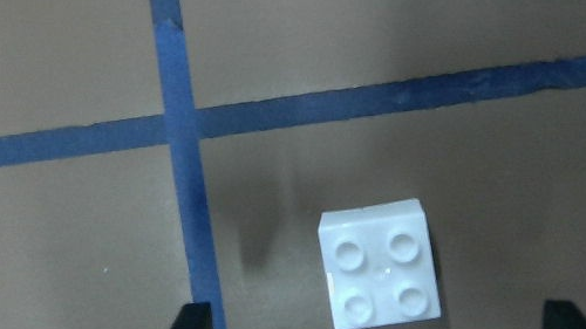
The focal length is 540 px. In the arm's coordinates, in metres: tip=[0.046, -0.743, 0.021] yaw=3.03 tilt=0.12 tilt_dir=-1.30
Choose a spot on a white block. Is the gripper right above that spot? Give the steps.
White block: at (377, 262)
Going straight down, the gripper lands at: (380, 301)
Error right in the picture ~ -0.001 m
Error up in the picture ~ 0.011 m
Picture right, in the arm's axes = (cos(yaw), sin(yaw)) = (cos(3.03), sin(3.03)) = (-0.994, 0.111)
Picture up, in the arm's axes = (-sin(yaw), cos(yaw)) = (-0.111, -0.994)
Move = error right * picture right + error up * picture up = -0.001 * (-0.994, 0.111) + 0.011 * (-0.111, -0.994) = (0.000, -0.011) m
New position = tip + move = (0.046, -0.743) + (0.000, -0.011) = (0.046, -0.754) m
Length of the move = sqrt(0.000**2 + (-0.011)**2) = 0.011 m
Lined up (within 0.02 m)? 0.011 < 0.02, so yes
